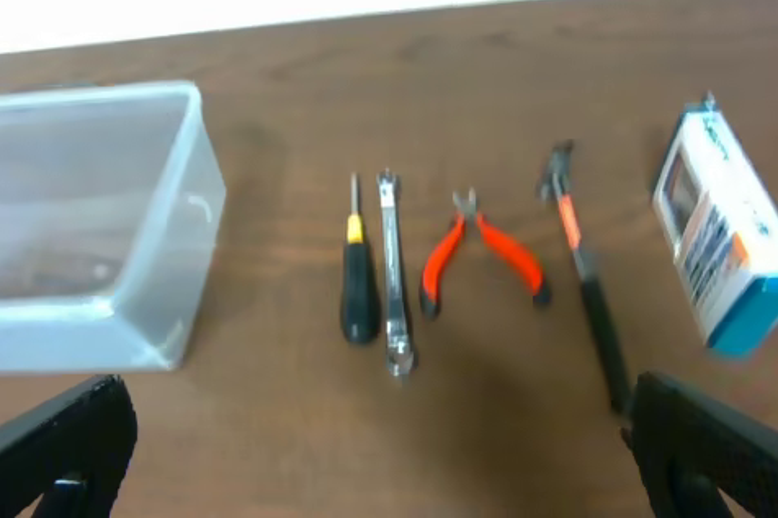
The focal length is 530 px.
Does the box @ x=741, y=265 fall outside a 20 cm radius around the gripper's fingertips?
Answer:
yes
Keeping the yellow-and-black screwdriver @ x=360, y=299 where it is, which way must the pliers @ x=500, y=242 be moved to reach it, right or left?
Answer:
left
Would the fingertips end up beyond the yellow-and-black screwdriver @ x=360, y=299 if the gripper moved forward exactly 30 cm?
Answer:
yes
